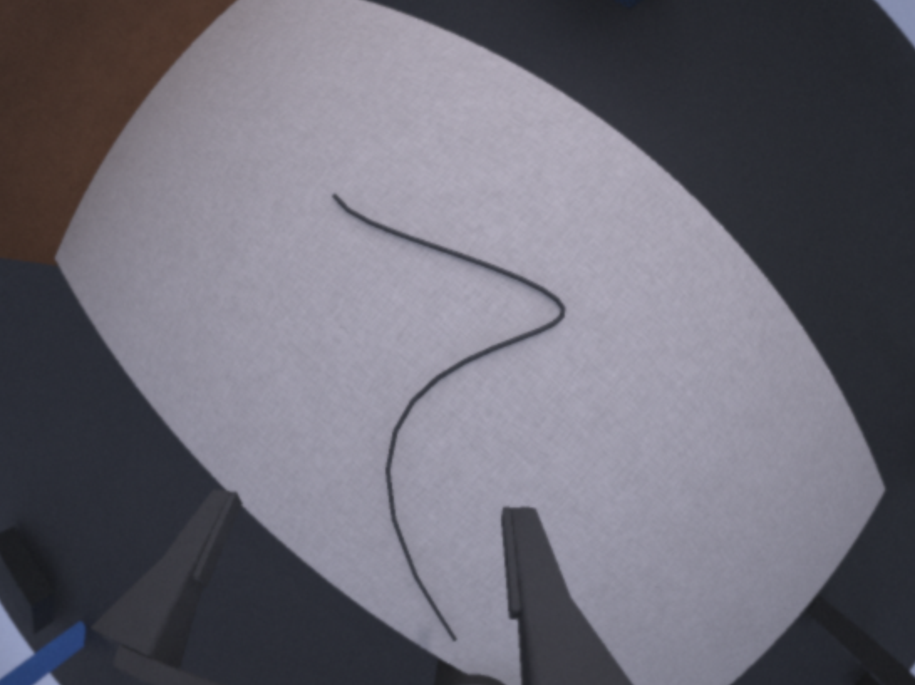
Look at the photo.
Query: how far pixel (265,417) from gripper fingers
Round it.
Result: 28 centimeters
Query: Check whether pixel (196,225) sits less than 50 centimeters away from the jaw tips. True or false?
Result: true
Query: Please estimate how far pixel (387,593) lies ahead of the gripper tips along its pointing axis. Round it.
Result: 10 centimeters
